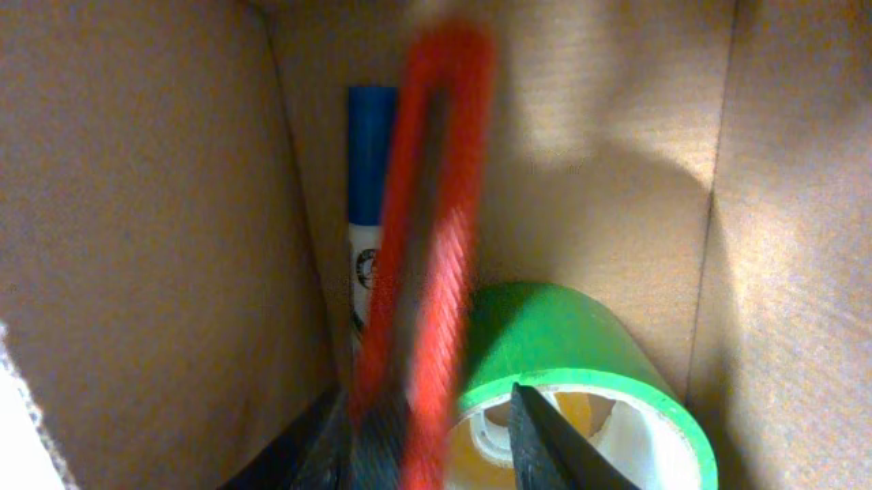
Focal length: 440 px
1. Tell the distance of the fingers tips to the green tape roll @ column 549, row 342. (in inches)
1.5 inches
